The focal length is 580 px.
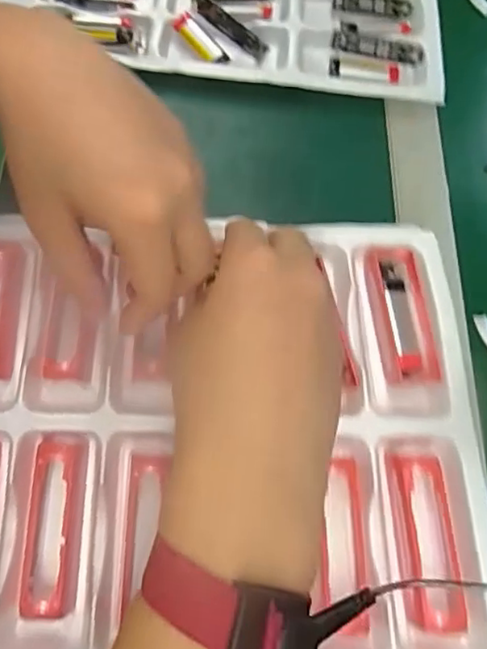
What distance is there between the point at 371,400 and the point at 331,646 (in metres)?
0.118

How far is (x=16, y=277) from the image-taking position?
0.349 metres

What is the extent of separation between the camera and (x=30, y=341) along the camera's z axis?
353mm

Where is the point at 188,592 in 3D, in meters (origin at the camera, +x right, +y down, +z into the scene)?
(-0.021, 0.084, 0.231)

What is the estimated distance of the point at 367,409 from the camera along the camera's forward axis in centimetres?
36.9

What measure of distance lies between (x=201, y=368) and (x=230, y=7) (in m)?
0.331

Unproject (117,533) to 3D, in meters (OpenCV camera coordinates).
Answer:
(-0.069, 0.101, 0.344)

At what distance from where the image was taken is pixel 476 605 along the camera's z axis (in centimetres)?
36.3

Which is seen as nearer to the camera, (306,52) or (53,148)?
(53,148)

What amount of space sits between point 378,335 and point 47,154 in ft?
0.765

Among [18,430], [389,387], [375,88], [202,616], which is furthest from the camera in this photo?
[375,88]

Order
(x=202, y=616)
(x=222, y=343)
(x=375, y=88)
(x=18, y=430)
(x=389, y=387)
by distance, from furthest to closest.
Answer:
(x=375, y=88)
(x=389, y=387)
(x=18, y=430)
(x=222, y=343)
(x=202, y=616)

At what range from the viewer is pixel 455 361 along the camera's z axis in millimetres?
377

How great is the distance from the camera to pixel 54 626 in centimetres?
35.5

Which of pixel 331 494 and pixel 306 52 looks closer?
pixel 331 494

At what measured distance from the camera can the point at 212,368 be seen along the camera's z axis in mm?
255

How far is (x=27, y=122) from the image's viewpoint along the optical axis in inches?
9.19

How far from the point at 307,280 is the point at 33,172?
0.134 meters

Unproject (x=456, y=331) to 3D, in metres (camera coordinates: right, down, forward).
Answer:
(0.126, -0.003, 0.382)

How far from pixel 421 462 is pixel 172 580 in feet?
0.583

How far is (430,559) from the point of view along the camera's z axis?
35.9 centimetres

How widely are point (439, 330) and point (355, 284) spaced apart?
2.10 inches

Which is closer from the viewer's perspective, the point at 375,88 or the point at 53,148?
the point at 53,148
